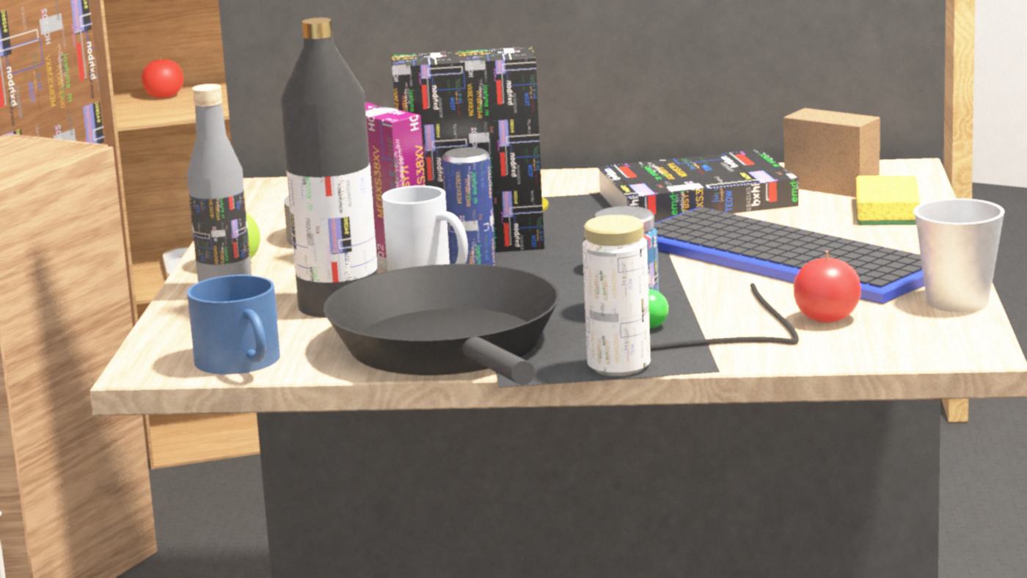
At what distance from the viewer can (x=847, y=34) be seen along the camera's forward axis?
2.82m

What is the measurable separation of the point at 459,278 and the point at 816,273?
1.251ft

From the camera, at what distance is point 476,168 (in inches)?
95.29

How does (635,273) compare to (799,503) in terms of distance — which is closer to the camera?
(635,273)

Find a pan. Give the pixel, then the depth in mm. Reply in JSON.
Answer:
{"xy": [444, 315], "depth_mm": 2318}

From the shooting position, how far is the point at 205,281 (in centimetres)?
223.9

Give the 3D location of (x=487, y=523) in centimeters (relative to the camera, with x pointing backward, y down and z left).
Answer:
(-307.5, 32.6, 3.6)

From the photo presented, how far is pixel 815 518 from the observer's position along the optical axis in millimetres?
3038

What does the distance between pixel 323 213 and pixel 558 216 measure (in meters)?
0.43

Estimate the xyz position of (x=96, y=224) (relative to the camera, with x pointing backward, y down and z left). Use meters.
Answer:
(-3.261, -0.096, 0.616)

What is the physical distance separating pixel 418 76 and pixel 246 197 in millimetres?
433

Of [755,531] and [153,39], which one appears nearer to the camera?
[755,531]

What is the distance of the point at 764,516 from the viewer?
9.980 ft

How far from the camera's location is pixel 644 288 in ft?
6.95

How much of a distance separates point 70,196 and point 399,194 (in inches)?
36.93

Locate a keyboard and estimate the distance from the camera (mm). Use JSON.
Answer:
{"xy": [786, 251], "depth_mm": 2429}

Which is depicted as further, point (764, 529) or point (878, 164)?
point (764, 529)

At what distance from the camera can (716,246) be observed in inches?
96.92

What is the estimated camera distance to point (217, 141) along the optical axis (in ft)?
7.81
